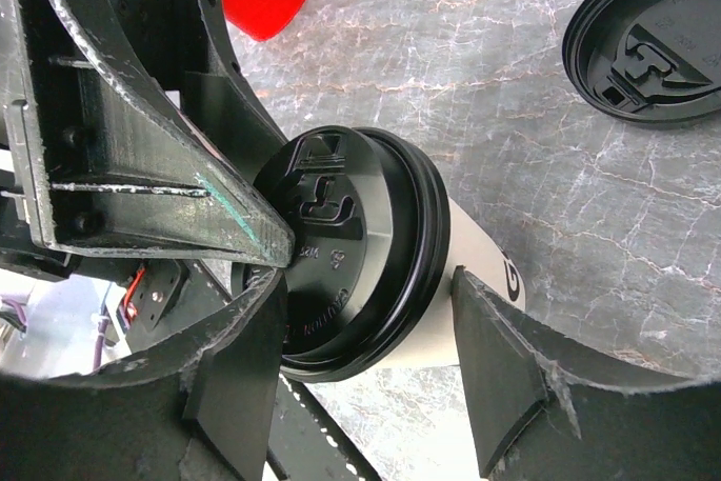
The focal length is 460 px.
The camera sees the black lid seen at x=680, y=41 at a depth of 20.5 centimetres.
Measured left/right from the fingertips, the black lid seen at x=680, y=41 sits 14.0 centimetres to the right.
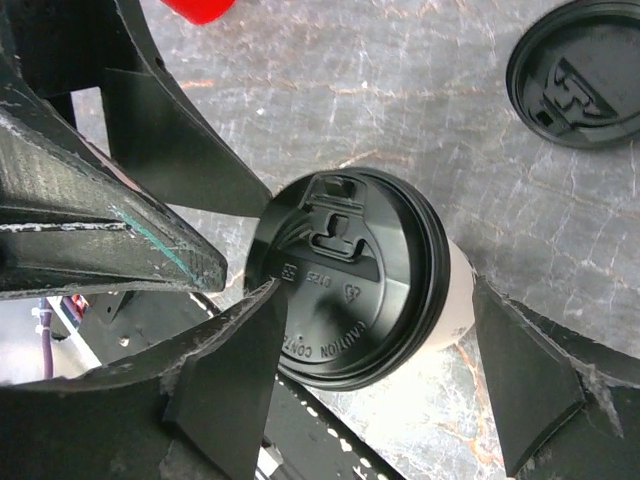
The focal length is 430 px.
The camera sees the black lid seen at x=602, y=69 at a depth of 24.2 centimetres.
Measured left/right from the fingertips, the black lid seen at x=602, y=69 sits 12.5 centimetres to the right.
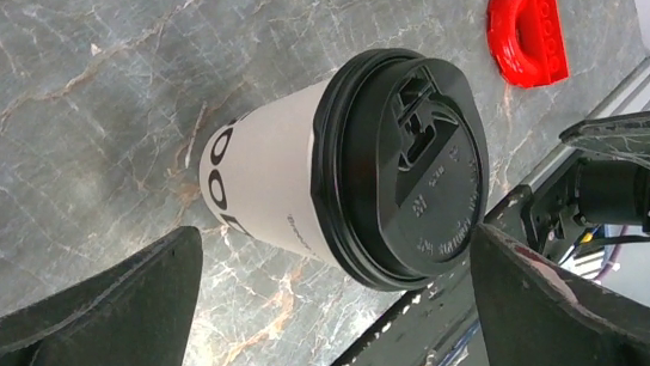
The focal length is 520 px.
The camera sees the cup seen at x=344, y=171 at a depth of 16.3 centimetres.
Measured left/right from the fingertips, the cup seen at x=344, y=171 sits 0.3 centimetres to the right.
